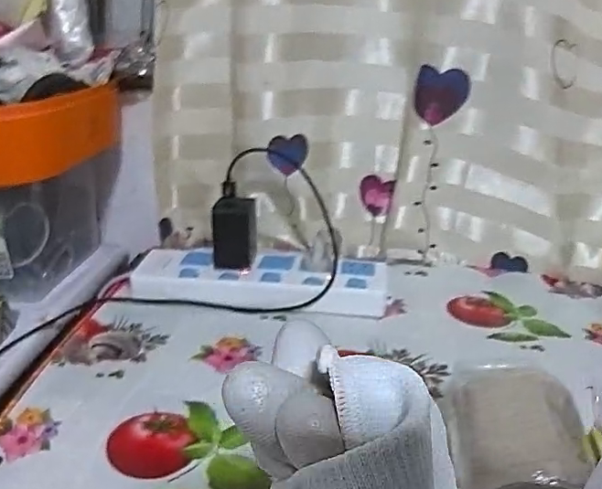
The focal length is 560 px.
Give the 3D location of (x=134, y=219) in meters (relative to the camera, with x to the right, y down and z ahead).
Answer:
(-0.212, -0.038, 0.704)

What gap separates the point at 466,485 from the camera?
0.28 meters

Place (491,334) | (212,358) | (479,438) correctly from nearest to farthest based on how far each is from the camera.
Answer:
(479,438)
(212,358)
(491,334)

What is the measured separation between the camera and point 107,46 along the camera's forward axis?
612mm

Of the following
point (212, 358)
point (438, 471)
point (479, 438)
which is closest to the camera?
point (438, 471)

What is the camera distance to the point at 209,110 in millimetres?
627

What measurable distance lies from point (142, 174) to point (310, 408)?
614 mm

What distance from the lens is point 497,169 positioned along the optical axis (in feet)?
1.91

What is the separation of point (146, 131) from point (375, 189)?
27.9 centimetres

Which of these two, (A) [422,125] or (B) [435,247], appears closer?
(A) [422,125]

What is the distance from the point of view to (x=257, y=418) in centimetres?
11.5

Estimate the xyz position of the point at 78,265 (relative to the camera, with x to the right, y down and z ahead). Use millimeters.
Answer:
(-271, 14, 651)

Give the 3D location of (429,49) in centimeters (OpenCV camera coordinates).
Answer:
(12.3, -20.4, 54.5)

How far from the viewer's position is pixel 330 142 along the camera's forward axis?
614 mm

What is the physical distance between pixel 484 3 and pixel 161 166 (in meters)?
0.40

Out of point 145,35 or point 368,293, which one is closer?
point 368,293

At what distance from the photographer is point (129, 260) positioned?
2.343ft

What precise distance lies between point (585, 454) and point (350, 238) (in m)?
0.42

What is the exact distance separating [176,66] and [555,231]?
1.541ft

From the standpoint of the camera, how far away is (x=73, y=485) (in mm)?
323

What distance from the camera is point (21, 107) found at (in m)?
0.47

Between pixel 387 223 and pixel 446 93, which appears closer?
pixel 446 93

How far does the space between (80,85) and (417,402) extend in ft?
1.74
